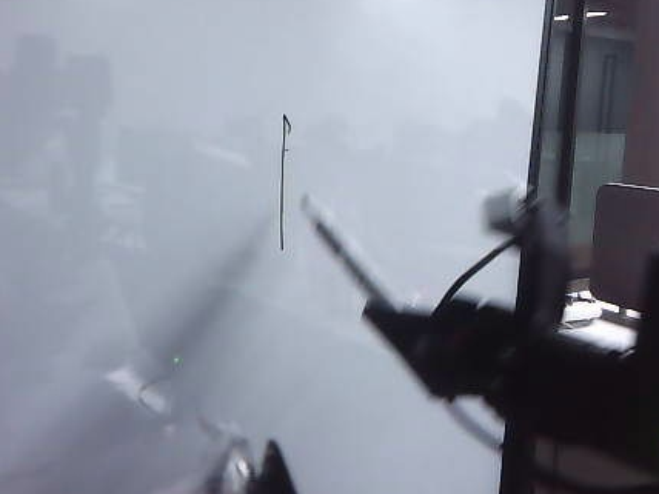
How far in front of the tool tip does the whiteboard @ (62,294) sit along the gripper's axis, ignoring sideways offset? 10.5 inches
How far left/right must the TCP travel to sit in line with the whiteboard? Left by 5.7 inches
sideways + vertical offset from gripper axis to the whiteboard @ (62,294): Left by 5.7 inches, down by 7.0 inches
